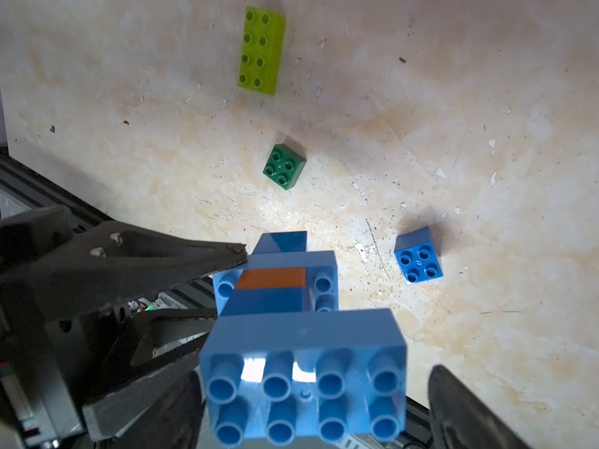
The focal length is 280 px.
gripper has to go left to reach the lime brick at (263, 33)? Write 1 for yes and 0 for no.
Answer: 1
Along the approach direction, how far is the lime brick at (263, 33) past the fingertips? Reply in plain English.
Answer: The remaining forward travel before the fingers are even with the lime brick at (263, 33) is 232 mm.
